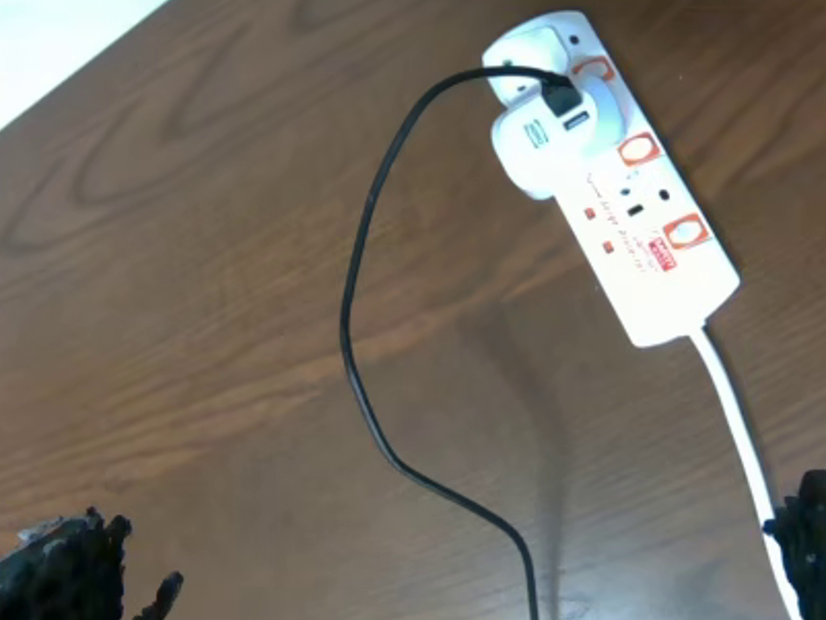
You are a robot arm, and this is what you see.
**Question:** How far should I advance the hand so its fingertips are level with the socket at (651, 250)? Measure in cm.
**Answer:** 27.6 cm

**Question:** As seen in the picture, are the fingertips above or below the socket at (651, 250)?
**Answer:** below

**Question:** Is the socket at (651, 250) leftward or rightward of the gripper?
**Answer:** right

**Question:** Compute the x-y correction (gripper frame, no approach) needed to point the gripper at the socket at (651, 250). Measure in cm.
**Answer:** right by 12.1 cm; down by 5.2 cm

